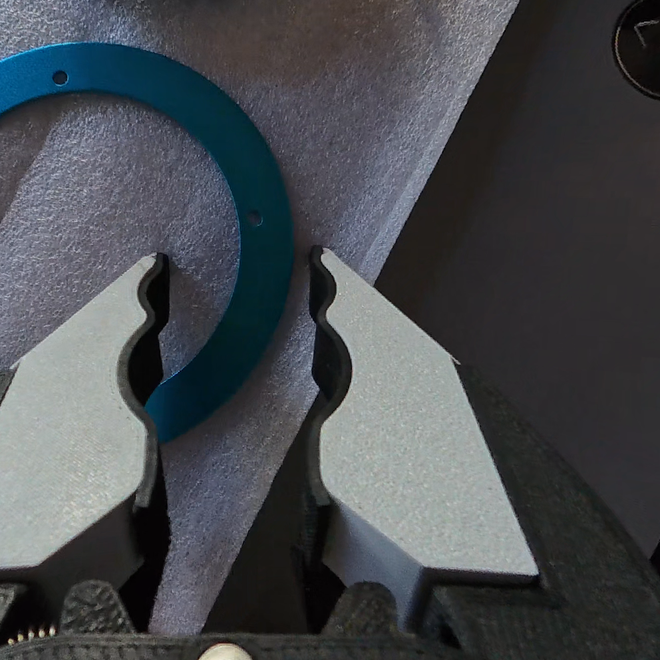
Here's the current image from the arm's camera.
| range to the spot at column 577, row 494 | 3 inches |
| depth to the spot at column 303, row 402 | 6 inches |
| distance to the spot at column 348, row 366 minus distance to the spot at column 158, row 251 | -2 inches |
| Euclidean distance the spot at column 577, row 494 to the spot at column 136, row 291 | 3 inches |
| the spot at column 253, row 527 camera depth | 6 inches |
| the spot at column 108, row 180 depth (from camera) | 6 inches |
